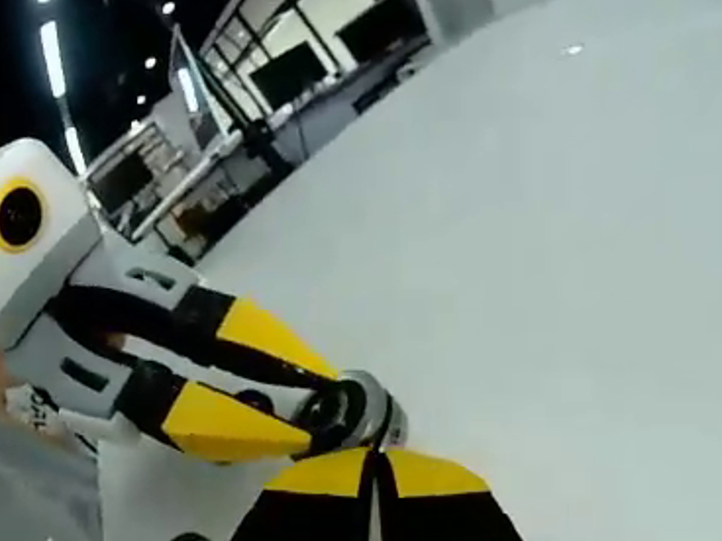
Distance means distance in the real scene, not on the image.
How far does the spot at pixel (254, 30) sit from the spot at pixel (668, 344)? 4.417 meters
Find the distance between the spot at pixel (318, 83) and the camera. 2.411 meters
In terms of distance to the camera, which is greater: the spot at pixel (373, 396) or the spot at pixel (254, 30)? The spot at pixel (254, 30)
